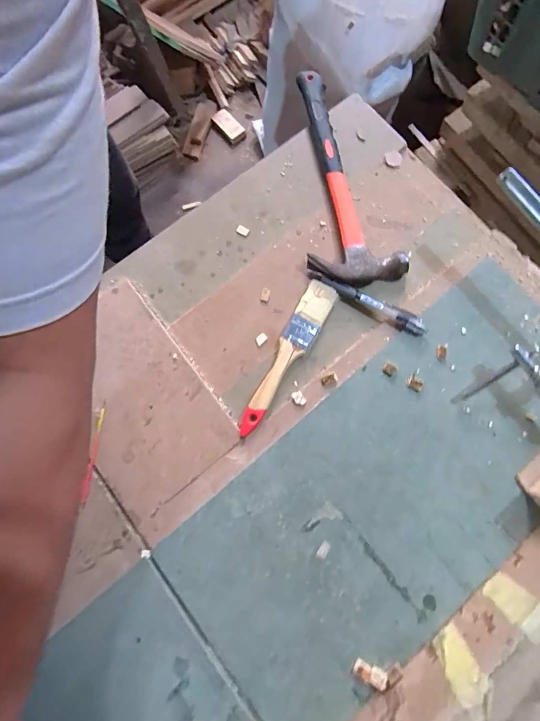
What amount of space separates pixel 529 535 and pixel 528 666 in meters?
0.101

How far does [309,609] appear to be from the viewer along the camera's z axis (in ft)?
1.190

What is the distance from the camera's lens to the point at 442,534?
0.352 m

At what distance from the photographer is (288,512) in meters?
0.375

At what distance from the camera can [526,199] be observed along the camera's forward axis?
0.941ft

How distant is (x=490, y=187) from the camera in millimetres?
717

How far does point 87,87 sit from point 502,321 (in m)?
0.386

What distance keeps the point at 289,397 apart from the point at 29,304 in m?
0.246

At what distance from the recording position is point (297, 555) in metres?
0.369

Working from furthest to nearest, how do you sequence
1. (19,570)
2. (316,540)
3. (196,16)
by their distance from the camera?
1. (196,16)
2. (316,540)
3. (19,570)

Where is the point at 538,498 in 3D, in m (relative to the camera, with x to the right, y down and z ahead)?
(0.245, 0.122, 0.333)

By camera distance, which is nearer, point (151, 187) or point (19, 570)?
point (19, 570)

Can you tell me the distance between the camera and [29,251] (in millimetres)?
181

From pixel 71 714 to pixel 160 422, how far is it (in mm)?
238

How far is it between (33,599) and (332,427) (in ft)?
0.787

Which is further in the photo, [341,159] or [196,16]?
[196,16]

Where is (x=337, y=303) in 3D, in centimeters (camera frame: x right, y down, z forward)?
(7.5, -6.2, 39.6)

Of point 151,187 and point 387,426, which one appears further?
point 151,187

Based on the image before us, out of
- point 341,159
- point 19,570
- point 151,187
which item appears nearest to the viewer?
point 19,570

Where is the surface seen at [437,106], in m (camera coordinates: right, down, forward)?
(0.494, -0.744, 0.976)

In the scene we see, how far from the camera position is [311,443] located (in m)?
0.378

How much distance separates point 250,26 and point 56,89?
1.835 meters

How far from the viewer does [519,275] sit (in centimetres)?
36.7
